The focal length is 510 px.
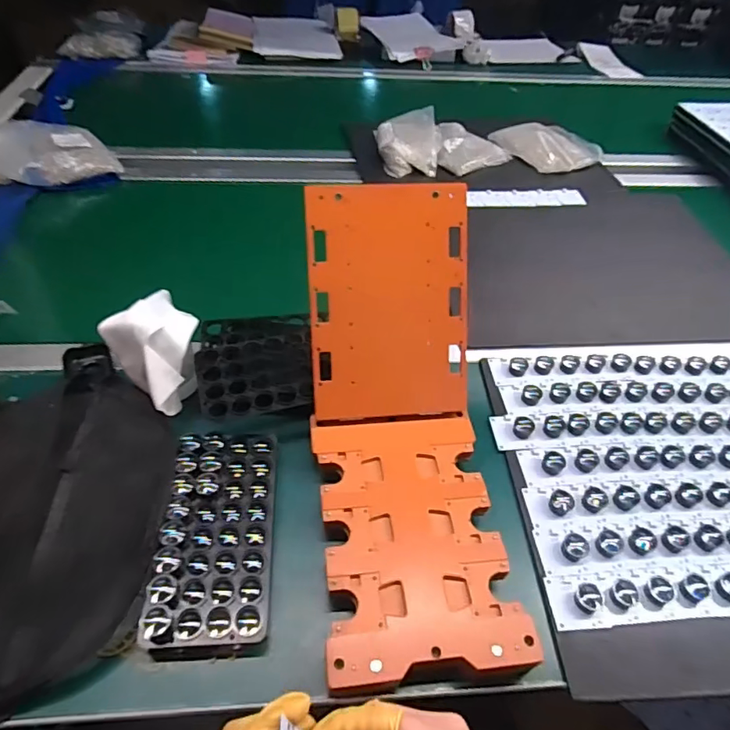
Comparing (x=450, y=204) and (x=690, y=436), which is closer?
(x=450, y=204)

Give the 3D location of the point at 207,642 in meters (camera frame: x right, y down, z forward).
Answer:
(-0.127, 0.223, 0.414)

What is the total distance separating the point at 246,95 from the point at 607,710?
1505 mm

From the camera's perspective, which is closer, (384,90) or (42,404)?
(42,404)

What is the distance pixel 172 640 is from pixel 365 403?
0.267 meters

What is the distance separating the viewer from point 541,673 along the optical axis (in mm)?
438

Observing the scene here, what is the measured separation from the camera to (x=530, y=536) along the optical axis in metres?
0.504

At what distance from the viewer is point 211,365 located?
1.826 ft

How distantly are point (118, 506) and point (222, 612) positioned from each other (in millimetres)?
143

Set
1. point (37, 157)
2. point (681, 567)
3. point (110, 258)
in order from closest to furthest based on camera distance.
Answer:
point (681, 567) → point (37, 157) → point (110, 258)

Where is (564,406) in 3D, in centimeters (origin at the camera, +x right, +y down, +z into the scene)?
(23.8, 4.9, 60.9)

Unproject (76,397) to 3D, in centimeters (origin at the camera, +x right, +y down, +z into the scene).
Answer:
(-30.0, 3.3, 52.3)

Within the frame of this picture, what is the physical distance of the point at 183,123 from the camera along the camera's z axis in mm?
1248

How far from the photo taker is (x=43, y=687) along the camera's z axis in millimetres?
400

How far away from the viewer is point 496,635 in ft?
1.368

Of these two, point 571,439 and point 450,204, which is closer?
point 450,204

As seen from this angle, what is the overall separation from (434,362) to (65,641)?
407 mm

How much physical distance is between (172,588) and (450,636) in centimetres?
23.1

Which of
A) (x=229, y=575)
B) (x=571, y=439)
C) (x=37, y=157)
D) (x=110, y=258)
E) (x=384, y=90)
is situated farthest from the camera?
(x=384, y=90)

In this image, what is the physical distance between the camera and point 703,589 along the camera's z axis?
1.527ft

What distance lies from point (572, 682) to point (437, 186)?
0.456 meters

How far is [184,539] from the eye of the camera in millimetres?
456

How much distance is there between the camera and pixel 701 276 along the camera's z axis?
831 mm
